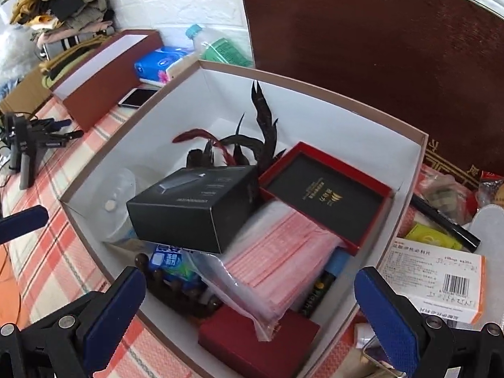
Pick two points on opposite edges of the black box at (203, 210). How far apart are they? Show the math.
Real size ~ 12.2 cm
Endpoints: (129, 214), (255, 208)
Size in pixels = sqrt((255 - 129)**2 + (214 - 208)**2) = 126 px
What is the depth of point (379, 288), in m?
0.086
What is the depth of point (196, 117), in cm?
35.0
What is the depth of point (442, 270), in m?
0.160
